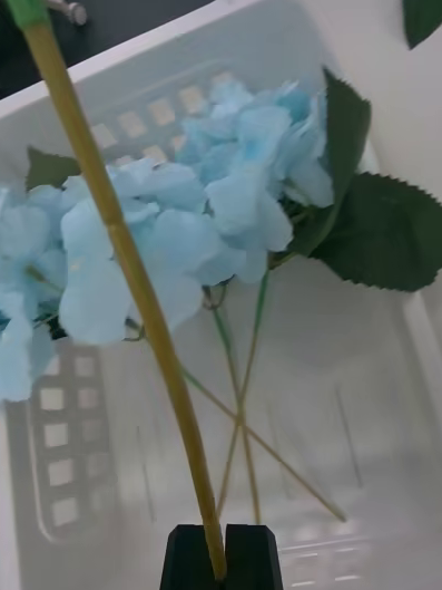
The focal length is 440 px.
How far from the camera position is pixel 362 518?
0.940 ft

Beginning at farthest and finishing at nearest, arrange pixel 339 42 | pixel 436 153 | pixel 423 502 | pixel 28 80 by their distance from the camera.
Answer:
1. pixel 28 80
2. pixel 339 42
3. pixel 436 153
4. pixel 423 502

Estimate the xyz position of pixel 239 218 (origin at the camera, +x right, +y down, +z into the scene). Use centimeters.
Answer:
(0.9, -3.7, 21.6)

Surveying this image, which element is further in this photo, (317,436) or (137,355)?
(137,355)

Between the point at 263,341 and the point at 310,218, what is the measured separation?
4.39 inches

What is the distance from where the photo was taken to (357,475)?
294 millimetres

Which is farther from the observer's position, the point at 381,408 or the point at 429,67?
the point at 429,67

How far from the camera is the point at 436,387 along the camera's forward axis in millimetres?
264

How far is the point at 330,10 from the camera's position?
39.3cm

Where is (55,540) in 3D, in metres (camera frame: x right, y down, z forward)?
(-0.106, 0.156, 0.269)

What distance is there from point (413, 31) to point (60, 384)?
395 millimetres

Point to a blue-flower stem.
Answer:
(128, 264)

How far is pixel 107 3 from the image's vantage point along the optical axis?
1.472 meters

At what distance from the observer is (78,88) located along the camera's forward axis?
314 mm

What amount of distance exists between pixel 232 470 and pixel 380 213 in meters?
0.212

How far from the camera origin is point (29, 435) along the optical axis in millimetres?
277

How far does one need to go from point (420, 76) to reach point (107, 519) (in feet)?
1.385

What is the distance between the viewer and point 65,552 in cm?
27.3
